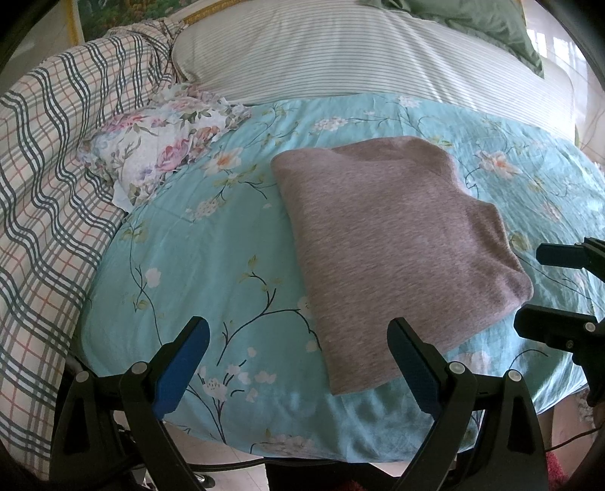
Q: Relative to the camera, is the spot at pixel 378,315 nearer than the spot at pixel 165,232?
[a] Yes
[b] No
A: a
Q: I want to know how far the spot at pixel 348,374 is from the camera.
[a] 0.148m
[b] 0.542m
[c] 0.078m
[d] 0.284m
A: a
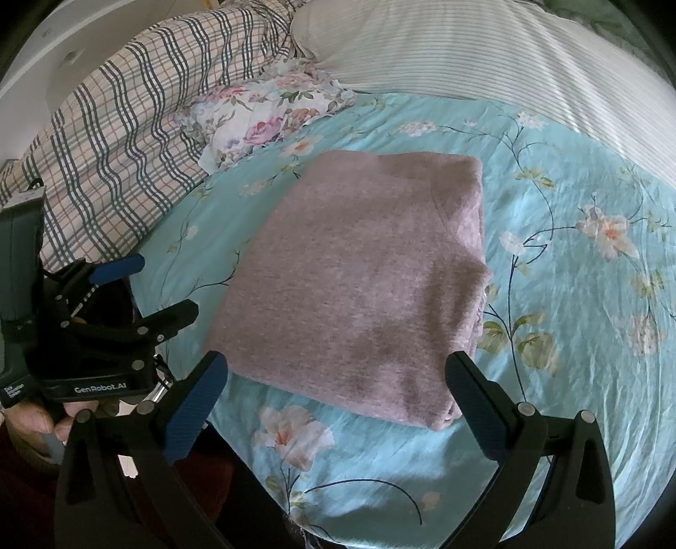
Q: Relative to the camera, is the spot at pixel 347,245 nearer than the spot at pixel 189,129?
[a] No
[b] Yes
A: b
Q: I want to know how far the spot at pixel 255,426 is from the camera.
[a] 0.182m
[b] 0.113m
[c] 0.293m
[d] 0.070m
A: a
